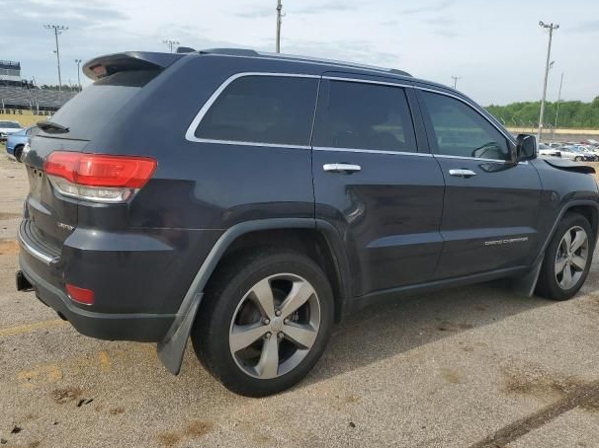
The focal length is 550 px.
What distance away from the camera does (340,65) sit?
3447 millimetres

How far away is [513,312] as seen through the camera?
15.0ft

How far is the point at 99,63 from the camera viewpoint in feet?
10.4

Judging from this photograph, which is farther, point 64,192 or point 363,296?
point 363,296

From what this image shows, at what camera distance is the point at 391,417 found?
2.88 m

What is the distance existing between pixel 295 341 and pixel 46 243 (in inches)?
56.9

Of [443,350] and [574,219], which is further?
[574,219]

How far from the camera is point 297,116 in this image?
3.12 meters

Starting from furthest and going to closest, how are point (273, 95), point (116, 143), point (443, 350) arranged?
point (443, 350) > point (273, 95) > point (116, 143)

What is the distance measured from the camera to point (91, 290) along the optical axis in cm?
254

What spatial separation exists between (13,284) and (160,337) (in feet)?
9.21

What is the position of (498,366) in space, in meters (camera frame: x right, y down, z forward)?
(1.28, 0.92, 3.52)

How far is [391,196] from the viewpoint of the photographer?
339 cm

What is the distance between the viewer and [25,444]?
255cm

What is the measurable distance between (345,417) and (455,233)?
160 cm

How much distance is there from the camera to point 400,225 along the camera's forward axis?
3.48 m

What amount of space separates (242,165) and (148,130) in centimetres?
49

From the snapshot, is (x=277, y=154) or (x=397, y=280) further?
(x=397, y=280)

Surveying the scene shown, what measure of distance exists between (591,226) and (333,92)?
127 inches

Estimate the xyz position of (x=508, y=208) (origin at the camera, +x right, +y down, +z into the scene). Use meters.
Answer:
(1.59, -0.12, 4.17)

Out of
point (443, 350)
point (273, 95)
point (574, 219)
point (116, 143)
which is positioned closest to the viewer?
point (116, 143)

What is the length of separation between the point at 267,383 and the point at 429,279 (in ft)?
4.64

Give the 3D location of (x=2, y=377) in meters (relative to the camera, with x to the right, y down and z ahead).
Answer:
(-1.72, 0.89, 3.17)
